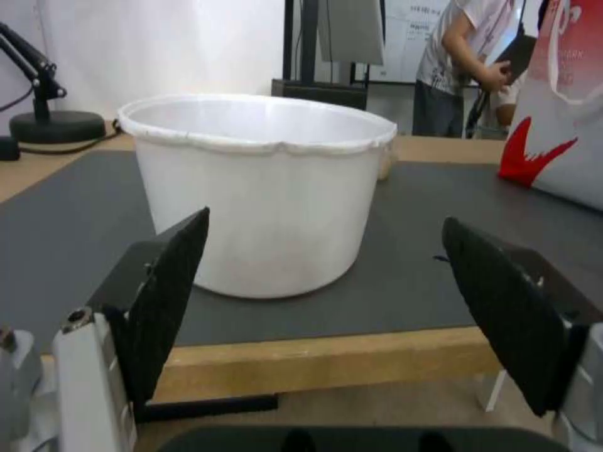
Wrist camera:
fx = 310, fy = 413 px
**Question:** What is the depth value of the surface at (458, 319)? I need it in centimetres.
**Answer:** Roughly 22.8 centimetres.

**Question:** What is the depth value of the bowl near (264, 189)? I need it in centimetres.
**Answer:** Roughly 18.8 centimetres.

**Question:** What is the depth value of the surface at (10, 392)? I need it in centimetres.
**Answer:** Roughly 6.4 centimetres.

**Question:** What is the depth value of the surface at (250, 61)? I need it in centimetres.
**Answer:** Roughly 75.6 centimetres.

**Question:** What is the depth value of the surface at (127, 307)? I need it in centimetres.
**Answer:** Roughly 7.7 centimetres.

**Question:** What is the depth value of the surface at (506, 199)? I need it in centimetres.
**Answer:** Roughly 44.9 centimetres.

